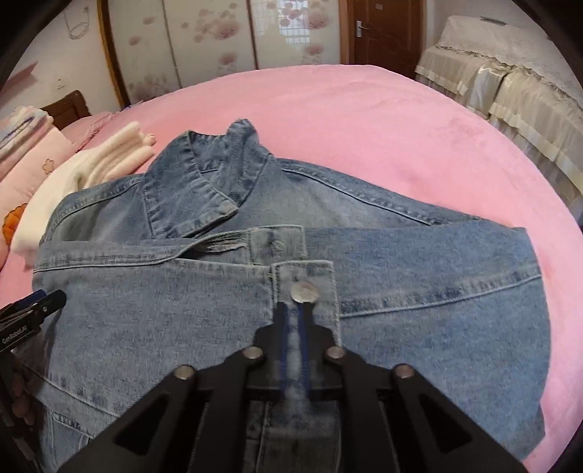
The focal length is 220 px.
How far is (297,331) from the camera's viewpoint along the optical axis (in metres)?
0.112

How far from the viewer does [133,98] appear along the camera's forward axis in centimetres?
133.5

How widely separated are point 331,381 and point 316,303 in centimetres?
6.0

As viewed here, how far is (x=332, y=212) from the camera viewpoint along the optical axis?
175mm

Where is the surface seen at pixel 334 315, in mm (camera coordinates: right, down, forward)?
(24, 37, 122)

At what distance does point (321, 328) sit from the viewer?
9.8cm

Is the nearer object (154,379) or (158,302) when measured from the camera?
(154,379)

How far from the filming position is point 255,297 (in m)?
0.129

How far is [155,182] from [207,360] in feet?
0.670

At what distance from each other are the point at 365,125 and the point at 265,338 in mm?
323

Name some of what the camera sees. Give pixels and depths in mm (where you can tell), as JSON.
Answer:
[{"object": "wooden door", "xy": [383, 32]}, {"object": "metal button", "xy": [304, 292], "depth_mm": 128}]

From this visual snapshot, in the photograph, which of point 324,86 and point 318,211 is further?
point 324,86

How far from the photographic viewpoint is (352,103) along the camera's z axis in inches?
14.54

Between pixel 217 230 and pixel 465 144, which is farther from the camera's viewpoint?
pixel 465 144

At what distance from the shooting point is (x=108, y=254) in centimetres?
15.0

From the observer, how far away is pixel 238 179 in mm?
199

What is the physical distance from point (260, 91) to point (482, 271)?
640 mm

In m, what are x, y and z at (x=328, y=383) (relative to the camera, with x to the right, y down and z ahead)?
(0.012, 0.046, 0.067)
